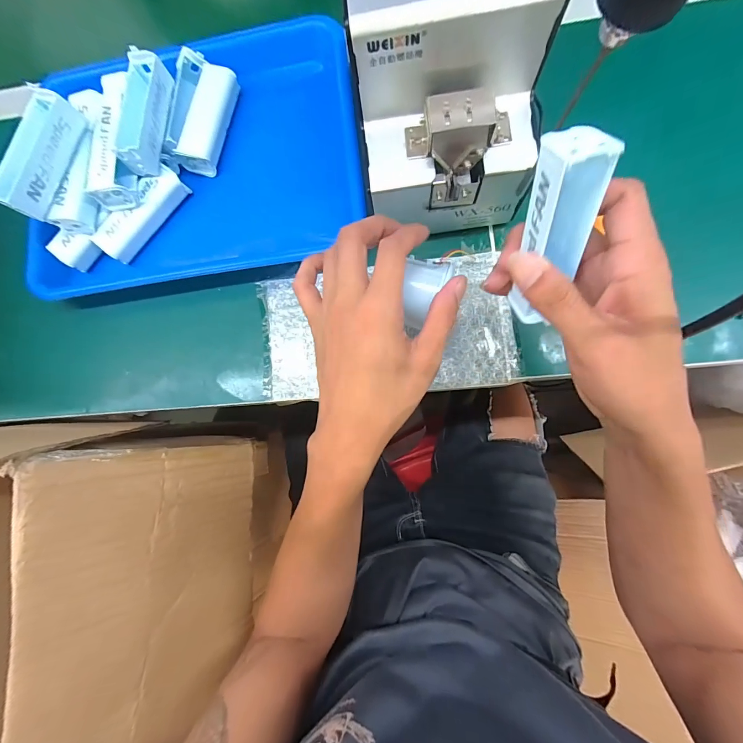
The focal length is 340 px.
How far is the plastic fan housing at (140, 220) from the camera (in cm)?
33.7
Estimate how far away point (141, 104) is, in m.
0.30
